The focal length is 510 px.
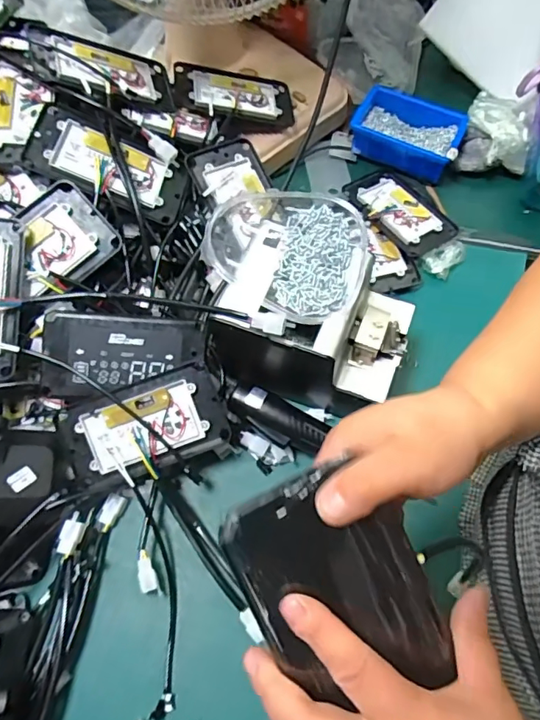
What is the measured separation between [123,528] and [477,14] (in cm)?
93.6

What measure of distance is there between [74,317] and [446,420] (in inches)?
15.39

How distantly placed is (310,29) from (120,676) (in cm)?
87.8

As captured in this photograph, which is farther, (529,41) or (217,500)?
(529,41)

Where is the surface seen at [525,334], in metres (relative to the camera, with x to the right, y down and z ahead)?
(0.152, -0.015, 0.292)

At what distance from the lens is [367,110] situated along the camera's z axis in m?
0.74

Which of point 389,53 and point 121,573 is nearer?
point 121,573

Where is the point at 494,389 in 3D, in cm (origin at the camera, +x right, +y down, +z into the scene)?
(12.8, 1.7, 28.1)

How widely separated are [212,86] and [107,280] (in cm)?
31.7

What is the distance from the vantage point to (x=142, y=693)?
0.48 meters

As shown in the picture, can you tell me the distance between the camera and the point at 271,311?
18.21 inches

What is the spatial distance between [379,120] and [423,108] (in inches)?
2.53

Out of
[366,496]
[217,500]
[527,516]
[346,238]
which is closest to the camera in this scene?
[366,496]

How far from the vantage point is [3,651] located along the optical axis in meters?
0.49

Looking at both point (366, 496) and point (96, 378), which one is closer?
point (366, 496)

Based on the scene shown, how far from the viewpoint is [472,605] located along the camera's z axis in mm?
282

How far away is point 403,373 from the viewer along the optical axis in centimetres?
60.5

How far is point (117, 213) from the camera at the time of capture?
568 millimetres

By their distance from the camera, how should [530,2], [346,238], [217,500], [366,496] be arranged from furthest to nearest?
[530,2] > [217,500] > [346,238] > [366,496]

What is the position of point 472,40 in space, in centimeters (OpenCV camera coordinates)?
(36.0, -56.6, 86.8)

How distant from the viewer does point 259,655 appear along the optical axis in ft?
0.91

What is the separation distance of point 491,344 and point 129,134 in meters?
0.47

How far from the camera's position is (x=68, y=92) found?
0.58 m
